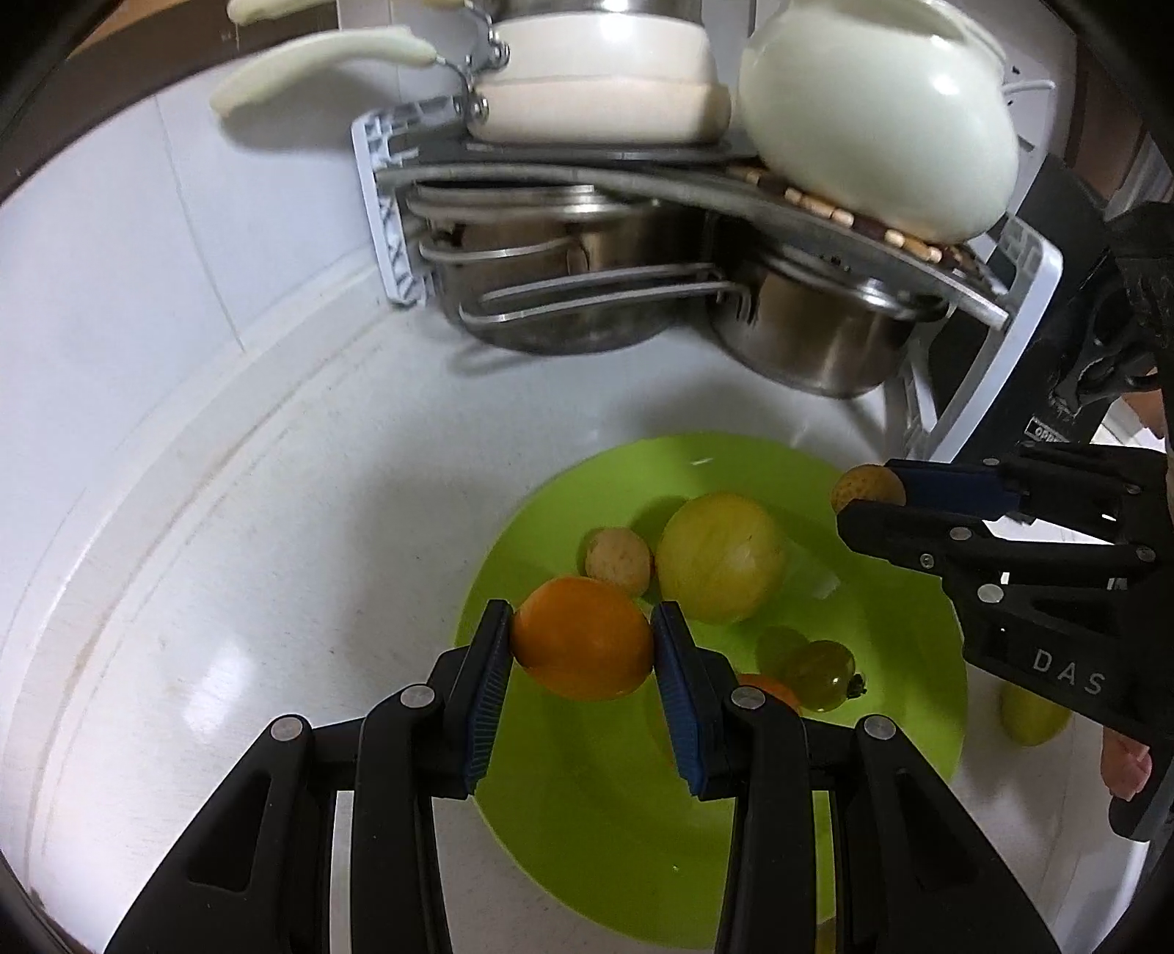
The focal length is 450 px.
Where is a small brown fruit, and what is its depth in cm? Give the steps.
Position in the image: (617, 561)
Endpoints: (583, 541), (651, 572)
Size in the image = √((651 - 583)² + (572 - 541)²) = 75 px
Physical size ≈ 2.9 cm
Distance = focal length × physical size / size in the image = 450 × 2.9 / 75 = 17.4 cm
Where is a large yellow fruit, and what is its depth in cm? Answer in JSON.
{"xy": [720, 555], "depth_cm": 14.5}
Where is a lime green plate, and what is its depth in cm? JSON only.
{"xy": [587, 799], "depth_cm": 12.8}
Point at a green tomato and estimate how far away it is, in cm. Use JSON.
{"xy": [818, 672], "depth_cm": 13.5}
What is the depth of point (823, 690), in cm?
13.2
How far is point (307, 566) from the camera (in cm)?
19.0
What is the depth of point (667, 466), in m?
0.20
